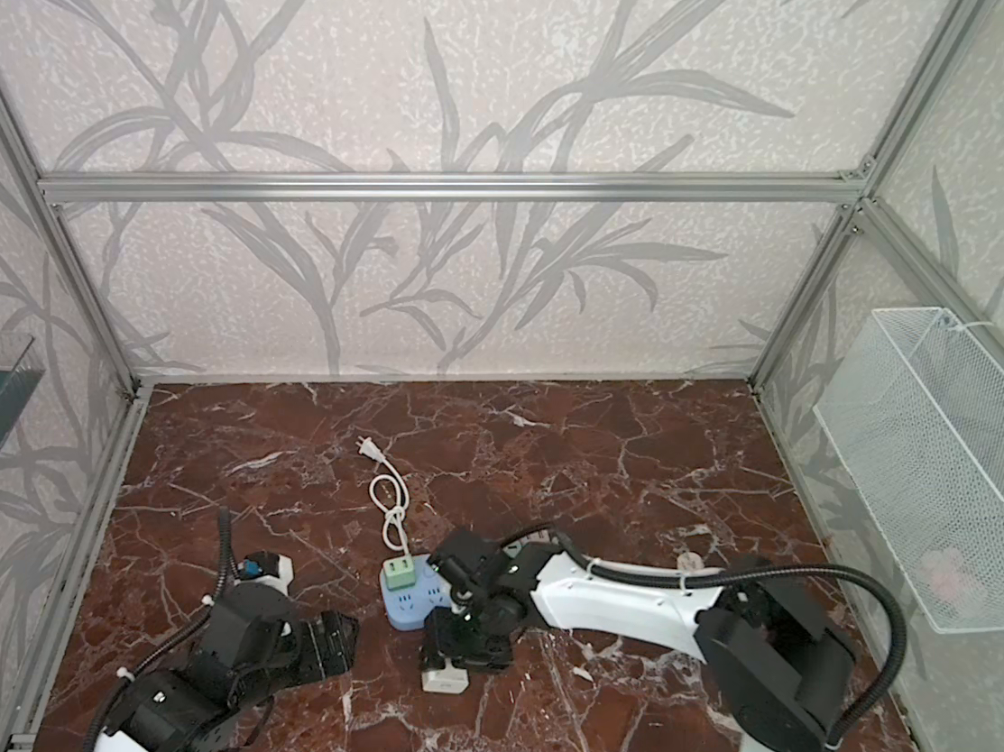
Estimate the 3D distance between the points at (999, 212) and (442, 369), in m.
0.813
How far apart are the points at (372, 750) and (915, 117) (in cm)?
108.6
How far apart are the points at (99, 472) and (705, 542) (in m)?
1.021
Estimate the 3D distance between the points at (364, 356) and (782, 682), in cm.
91.4
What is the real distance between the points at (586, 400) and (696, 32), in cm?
58.8
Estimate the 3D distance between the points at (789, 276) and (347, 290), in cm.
74.7
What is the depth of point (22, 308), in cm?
97.2
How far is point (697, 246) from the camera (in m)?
1.076
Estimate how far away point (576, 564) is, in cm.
63.1
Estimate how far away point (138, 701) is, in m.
0.550
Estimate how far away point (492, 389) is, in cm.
123.3
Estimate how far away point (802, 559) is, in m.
1.007
